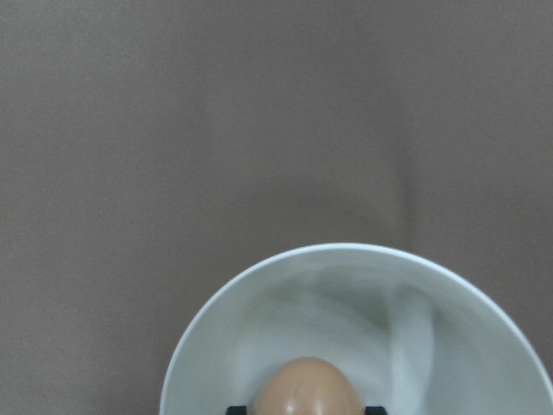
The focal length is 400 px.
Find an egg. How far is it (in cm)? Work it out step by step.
Position in the image: (308, 386)
Endpoints: (264, 386), (352, 386)
Size in the image = 352 - 264 = 88 px
Real size ~ 3.3 cm
Distance from the camera = focal length * real size / size in the image = 400 * 3.3 / 88 = 15.0 cm
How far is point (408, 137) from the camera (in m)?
0.164
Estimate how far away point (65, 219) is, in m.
0.191
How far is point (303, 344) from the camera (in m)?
0.166
